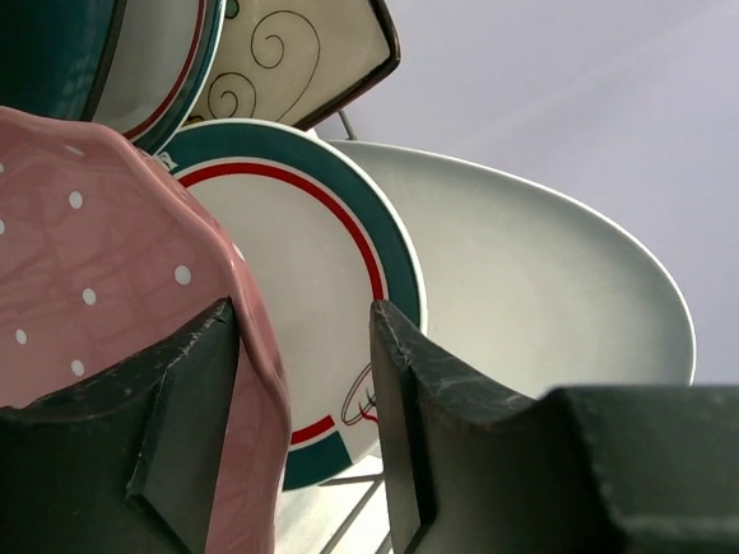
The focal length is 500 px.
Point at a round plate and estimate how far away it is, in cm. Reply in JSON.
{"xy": [321, 238], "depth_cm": 26.0}
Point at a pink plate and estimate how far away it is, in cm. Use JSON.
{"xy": [69, 254], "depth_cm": 18.3}
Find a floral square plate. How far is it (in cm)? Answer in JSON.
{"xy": [310, 41], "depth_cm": 25.5}
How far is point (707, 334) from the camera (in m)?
0.532
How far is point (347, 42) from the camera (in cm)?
24.4
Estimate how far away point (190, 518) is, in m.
0.101
